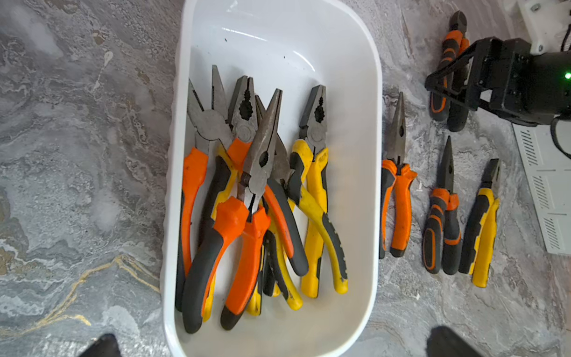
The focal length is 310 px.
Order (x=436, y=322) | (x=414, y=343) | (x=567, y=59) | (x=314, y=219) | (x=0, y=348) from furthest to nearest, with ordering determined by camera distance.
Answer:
1. (x=436, y=322)
2. (x=414, y=343)
3. (x=567, y=59)
4. (x=314, y=219)
5. (x=0, y=348)

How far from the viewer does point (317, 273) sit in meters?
0.27

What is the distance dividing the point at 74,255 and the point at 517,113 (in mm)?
395

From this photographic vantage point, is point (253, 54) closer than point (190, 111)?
No

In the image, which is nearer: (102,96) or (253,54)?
(102,96)

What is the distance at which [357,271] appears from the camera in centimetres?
25.4

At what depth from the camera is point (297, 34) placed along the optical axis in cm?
26.2

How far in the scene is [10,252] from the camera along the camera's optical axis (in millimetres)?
178

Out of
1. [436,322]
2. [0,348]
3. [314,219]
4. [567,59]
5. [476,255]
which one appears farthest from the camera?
[476,255]

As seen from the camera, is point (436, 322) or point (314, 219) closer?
point (314, 219)

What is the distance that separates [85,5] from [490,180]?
50.7 centimetres

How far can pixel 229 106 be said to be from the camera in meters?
0.25

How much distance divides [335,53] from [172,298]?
21.6 cm

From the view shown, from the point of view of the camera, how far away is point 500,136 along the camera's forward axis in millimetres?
503

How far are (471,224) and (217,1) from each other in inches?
16.11

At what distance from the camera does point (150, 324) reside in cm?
22.0

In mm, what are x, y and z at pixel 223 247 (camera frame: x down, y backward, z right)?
(42, -205, -41)

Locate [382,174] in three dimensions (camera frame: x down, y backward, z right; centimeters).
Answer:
(-0.5, -32.1, 9.7)

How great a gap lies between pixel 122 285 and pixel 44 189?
2.97 inches

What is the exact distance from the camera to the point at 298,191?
0.814 feet

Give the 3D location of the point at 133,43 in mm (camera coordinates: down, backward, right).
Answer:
(-88, -212, -107)

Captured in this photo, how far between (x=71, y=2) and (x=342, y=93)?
0.21 meters

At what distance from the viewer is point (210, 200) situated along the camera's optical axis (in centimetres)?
22.8
